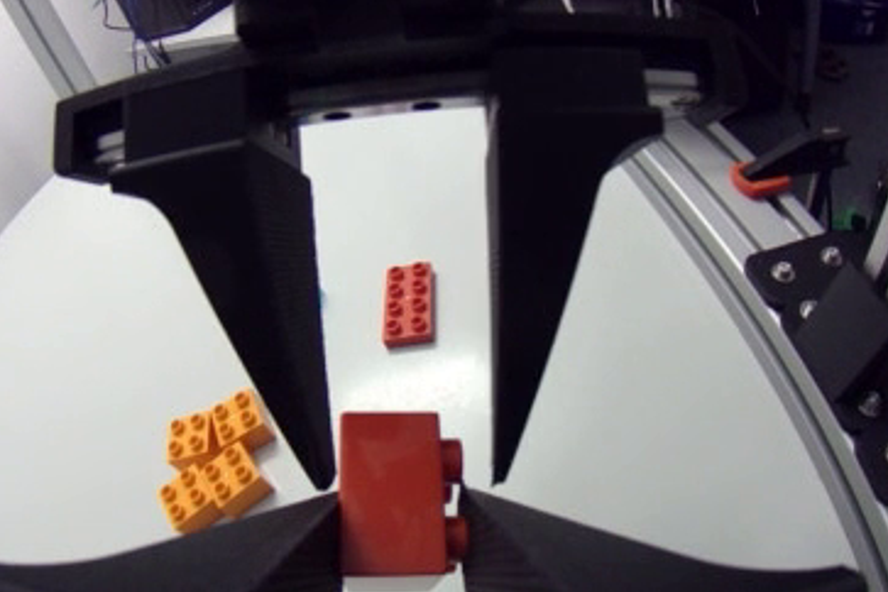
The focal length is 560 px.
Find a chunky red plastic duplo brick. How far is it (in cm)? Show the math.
Pixel: (390, 468)
Edge pixels: (402, 412), (402, 576)
Size in pixels = 576 − 412 = 164 px
True size ≈ 3.6 cm
Depth = focal length × true size / size in pixels = 560 × 3.6 / 164 = 12.3 cm
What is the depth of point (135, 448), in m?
0.36
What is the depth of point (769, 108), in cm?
146.8
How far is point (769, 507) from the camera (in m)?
0.23
